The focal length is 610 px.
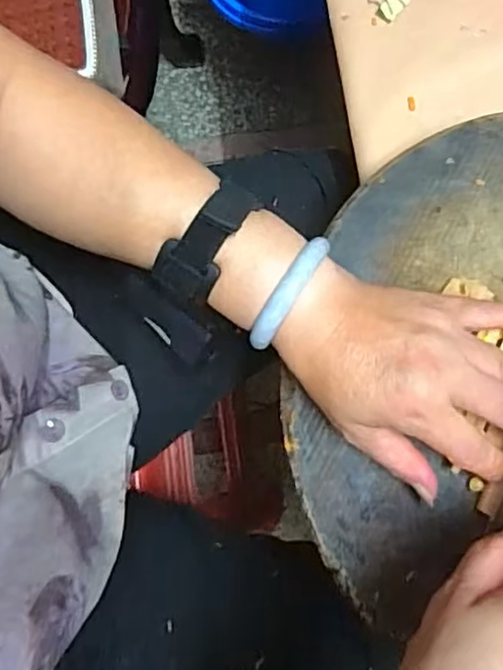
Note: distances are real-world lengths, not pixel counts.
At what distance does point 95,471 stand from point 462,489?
215 mm

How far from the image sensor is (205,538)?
0.507m

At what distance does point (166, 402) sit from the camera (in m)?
0.509

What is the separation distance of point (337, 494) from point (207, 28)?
3.507 feet

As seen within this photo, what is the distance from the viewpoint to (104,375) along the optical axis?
406mm

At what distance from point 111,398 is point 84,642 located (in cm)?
16.5

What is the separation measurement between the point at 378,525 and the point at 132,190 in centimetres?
23.5

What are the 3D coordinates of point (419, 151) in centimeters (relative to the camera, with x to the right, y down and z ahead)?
(11.6, -12.6, 39.0)

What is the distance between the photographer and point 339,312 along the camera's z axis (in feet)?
1.084

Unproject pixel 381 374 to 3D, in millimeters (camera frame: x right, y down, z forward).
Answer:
(70, 17, 319)

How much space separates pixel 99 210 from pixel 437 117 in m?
0.274

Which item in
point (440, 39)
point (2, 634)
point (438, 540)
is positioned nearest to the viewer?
point (2, 634)

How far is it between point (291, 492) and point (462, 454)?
892mm

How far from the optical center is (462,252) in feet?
1.251

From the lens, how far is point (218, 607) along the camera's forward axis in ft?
1.556

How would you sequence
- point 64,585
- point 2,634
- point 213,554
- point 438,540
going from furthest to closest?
point 213,554 → point 438,540 → point 64,585 → point 2,634

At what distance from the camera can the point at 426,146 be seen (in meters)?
0.390

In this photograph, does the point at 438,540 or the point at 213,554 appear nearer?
the point at 438,540

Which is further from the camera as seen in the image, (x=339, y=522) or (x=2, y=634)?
(x=339, y=522)

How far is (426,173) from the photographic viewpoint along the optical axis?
38.8 cm

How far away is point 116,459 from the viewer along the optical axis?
0.397 metres

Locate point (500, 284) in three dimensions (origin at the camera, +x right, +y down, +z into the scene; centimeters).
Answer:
(16.1, -3.4, 37.6)

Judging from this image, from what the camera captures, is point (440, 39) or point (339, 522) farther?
point (440, 39)
